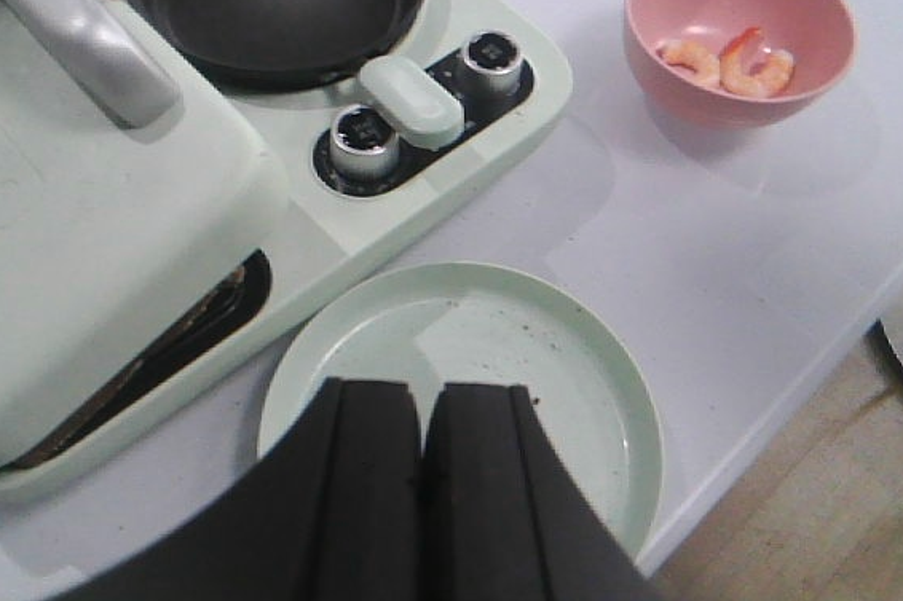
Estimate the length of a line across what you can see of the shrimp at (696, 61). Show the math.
Actual size ≈ 3.9 cm
Opposite edges: (667, 41), (718, 77)
Apparent size = √((718 - 667)² + (77 - 41)²) = 62 px
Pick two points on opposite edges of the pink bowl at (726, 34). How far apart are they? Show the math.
Actual size ≈ 13.6 cm
Opposite edges: (624, 34), (854, 34)
Apparent size = 854 - 624 = 230 px
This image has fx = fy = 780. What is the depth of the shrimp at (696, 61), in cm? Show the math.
Distance from the camera = focal length · actual size / apparent size = 780 · 3.9 / 62 = 49.1 cm
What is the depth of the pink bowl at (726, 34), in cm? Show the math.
Distance from the camera = focal length · actual size / apparent size = 780 · 13.6 / 230 = 46.1 cm
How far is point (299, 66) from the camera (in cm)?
39.2
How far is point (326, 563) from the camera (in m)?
0.076
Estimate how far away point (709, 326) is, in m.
0.418
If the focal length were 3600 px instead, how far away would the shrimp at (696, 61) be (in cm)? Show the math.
Distance from the camera = focal length · actual size / apparent size = 3600 · 3.9 / 62 = 226.5 cm
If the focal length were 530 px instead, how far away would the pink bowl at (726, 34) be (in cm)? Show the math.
Distance from the camera = focal length · actual size / apparent size = 530 · 13.6 / 230 = 31.3 cm
